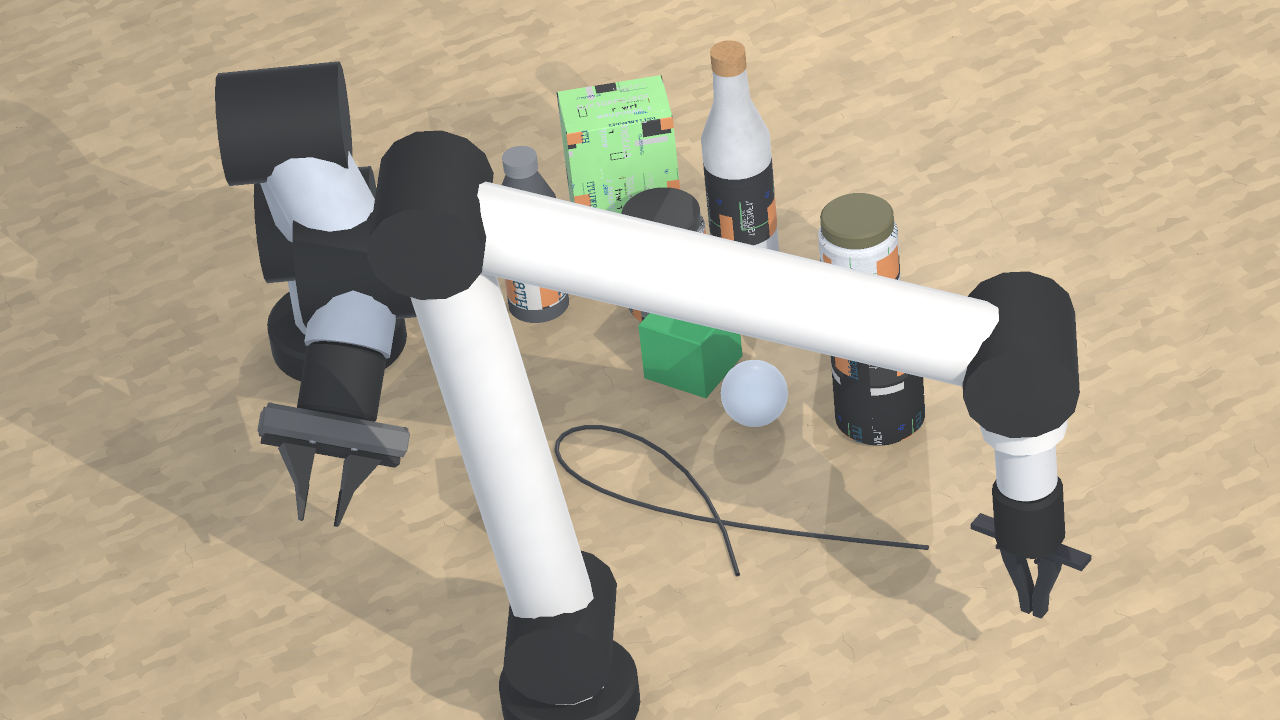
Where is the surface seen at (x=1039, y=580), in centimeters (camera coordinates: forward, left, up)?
(306.4, -30.3, -16.7)

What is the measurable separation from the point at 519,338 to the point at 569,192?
14.5 cm

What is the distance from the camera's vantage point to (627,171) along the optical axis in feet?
11.539

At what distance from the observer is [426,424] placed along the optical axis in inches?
136.50

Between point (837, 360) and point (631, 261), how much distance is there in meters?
0.521

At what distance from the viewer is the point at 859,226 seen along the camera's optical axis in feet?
11.238

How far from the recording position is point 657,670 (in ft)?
10.545

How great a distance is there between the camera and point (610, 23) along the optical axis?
389.5cm

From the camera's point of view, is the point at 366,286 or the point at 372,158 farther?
the point at 372,158

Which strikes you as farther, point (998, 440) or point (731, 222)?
point (731, 222)

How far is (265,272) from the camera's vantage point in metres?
3.448

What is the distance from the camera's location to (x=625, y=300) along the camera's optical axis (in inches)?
113.36

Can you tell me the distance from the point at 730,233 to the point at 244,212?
47.6cm

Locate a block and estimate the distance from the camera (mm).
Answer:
(687,354), 3437 mm

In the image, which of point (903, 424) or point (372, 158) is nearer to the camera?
point (903, 424)

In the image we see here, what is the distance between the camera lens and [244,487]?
134.85 inches

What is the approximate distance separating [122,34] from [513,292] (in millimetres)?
623

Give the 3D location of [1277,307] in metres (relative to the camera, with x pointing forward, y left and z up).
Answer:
(3.488, -0.550, 0.045)
